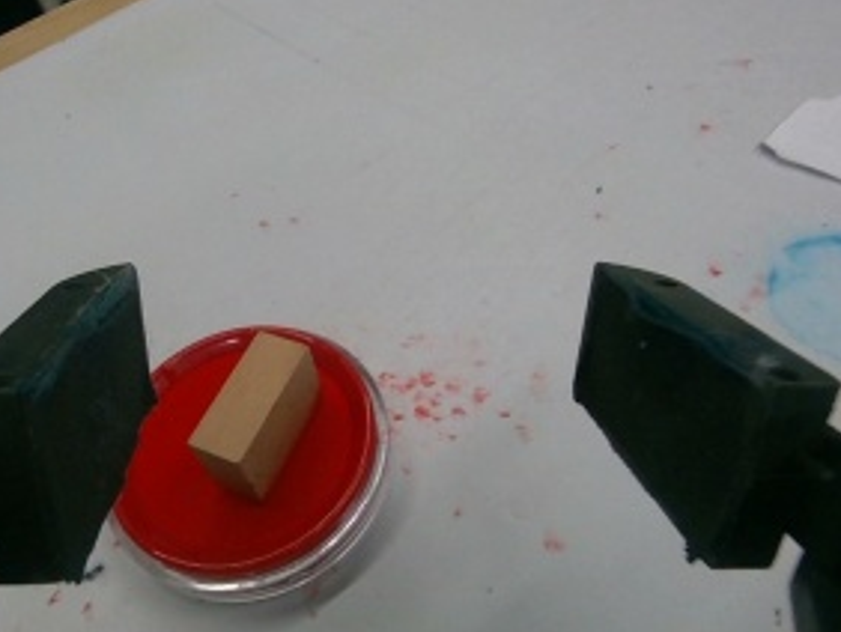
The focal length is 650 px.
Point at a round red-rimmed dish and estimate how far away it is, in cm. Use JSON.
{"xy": [237, 550], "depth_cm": 15.9}
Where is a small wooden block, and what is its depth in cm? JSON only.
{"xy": [254, 421], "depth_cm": 15.3}
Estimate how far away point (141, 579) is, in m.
0.17
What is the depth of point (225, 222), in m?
0.26
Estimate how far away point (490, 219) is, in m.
0.23
